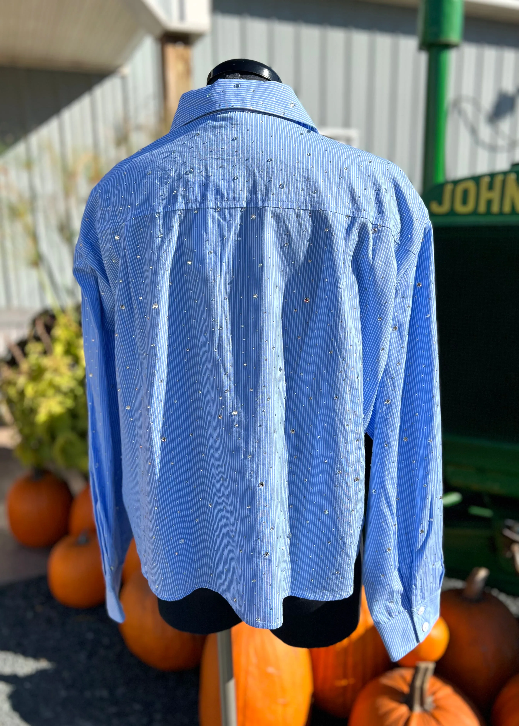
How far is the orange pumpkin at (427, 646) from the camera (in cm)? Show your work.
Edge pixels: (443, 619), (400, 666)
True size ≈ 21.3 cm
Size in pixels = √((443 - 400)² + (666 - 619)²) = 64 px
Focal length ≈ 540 px
Distance = focal length · true size / size in pixels = 540 · 21.3 / 64 = 179.7 cm
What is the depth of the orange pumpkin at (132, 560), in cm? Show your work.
Edge pixels: (134, 538), (122, 583)
True size ≈ 20.5 cm
Size in pixels = √((134 - 122)² + (583 - 538)²) = 47 px
Distance = focal length · true size / size in pixels = 540 · 20.5 / 47 = 235.5 cm
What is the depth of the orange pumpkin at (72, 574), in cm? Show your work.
Edge pixels: (84, 531), (84, 608)
True size ≈ 35.3 cm
Size in pixels = 608 - 531 = 77 px
Distance = focal length · true size / size in pixels = 540 · 35.3 / 77 = 247.6 cm
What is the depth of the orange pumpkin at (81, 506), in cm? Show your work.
Edge pixels: (88, 483), (93, 531)
True size ≈ 24.2 cm
Size in pixels = √((93 - 88)² + (531 - 483)²) = 48 px
Distance = focal length · true size / size in pixels = 540 · 24.2 / 48 = 272.2 cm
